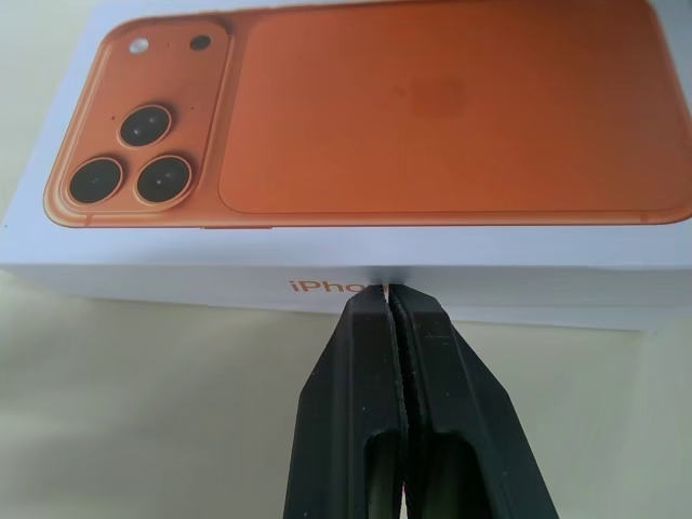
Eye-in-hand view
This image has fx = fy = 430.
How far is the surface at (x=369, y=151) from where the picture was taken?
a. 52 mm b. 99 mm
b
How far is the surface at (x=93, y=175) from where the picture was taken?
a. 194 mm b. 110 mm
b
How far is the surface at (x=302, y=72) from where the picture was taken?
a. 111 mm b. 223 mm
a
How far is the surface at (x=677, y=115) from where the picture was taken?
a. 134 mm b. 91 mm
b
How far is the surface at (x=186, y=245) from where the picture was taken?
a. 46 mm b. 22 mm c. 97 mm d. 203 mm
c
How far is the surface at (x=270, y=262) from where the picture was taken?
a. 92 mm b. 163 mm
a
